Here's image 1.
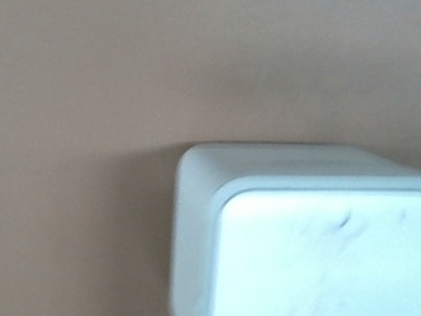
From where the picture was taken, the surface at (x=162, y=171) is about 409 mm away.
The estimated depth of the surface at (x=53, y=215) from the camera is 397 mm.
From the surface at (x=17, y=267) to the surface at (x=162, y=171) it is 133 mm.
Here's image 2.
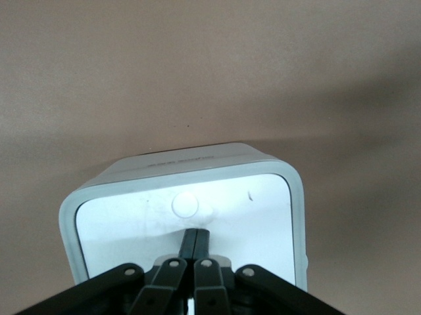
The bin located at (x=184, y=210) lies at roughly 151 mm from the camera.
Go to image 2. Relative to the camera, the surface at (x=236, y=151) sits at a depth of 202 mm.
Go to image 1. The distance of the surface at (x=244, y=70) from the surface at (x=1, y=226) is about 212 mm.
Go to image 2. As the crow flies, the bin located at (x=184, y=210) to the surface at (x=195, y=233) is 17 mm.
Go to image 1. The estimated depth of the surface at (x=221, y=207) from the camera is 300 mm.
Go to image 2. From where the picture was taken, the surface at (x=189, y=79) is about 247 mm away.
